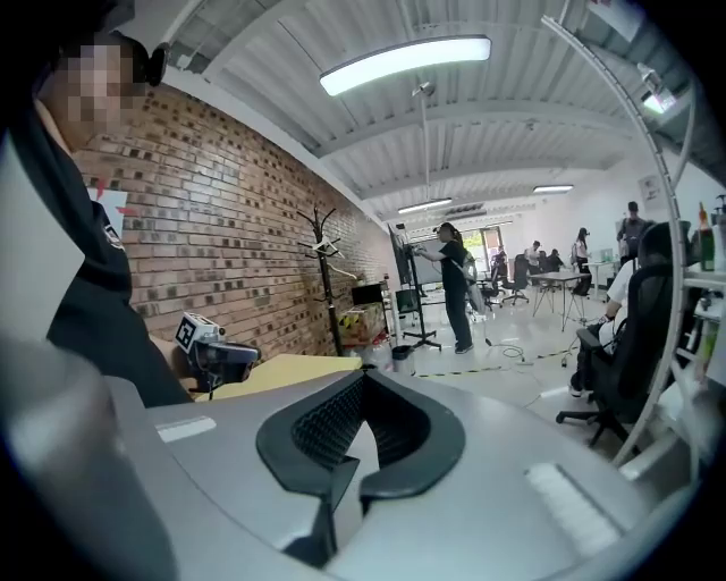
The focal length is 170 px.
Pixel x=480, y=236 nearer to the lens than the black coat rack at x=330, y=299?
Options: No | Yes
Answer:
No
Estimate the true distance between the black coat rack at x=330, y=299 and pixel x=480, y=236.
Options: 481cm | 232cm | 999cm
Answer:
481cm
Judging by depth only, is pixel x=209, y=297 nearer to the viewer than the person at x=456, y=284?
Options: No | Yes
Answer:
Yes
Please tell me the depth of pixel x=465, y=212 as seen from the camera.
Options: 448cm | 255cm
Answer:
448cm
